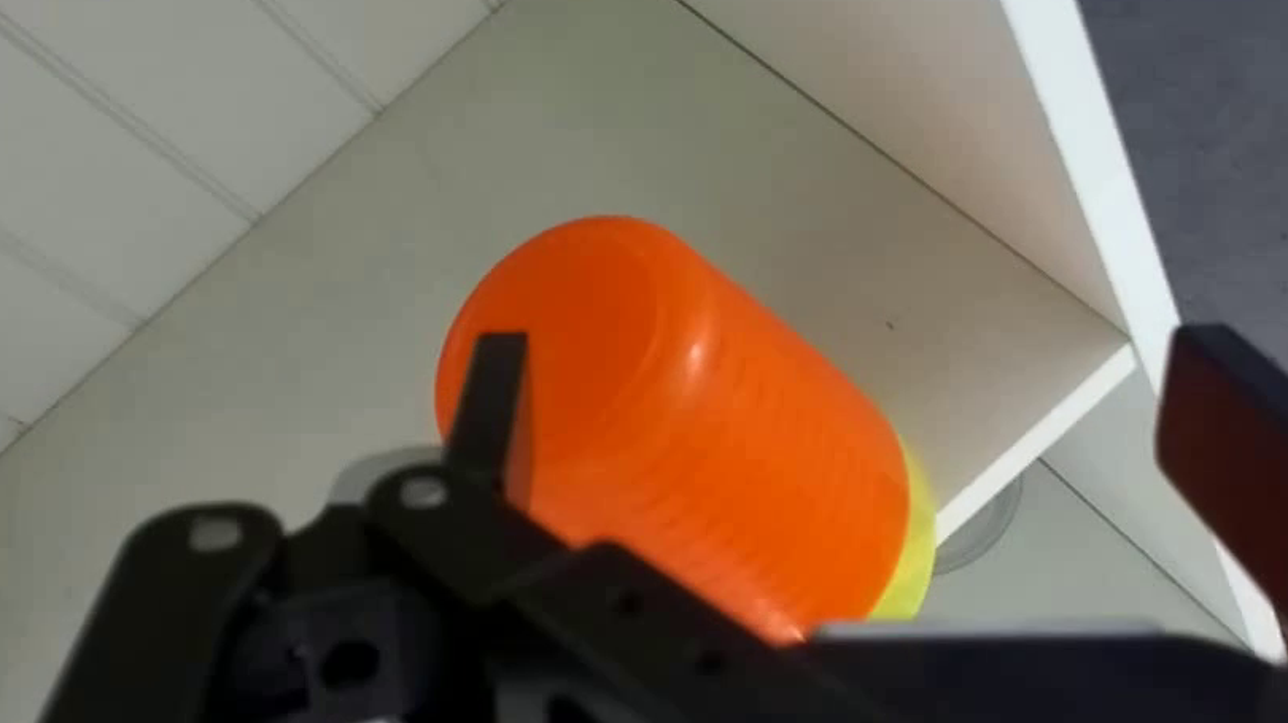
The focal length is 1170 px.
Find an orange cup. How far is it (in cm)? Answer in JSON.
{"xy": [721, 461], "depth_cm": 20.0}
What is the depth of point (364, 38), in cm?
45.6
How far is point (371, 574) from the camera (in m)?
0.112
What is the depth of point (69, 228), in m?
0.446
